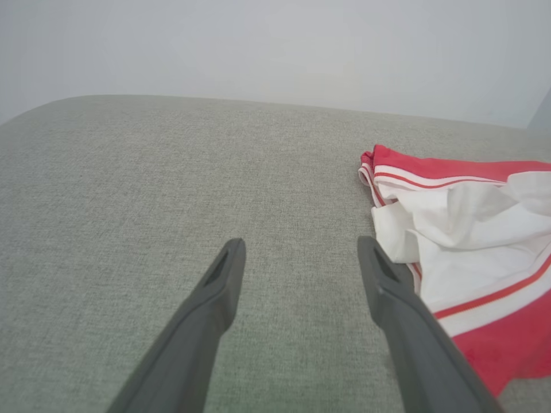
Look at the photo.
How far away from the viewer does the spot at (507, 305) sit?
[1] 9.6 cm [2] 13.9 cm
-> 2
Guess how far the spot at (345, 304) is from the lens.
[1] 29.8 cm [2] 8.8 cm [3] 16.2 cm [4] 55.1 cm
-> 3
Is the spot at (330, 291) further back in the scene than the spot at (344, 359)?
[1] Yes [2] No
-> 1
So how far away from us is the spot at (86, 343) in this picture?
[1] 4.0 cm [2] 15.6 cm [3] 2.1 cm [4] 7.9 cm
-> 2
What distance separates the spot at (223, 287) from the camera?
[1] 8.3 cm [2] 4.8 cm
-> 1
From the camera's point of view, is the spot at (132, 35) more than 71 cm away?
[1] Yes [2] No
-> 2
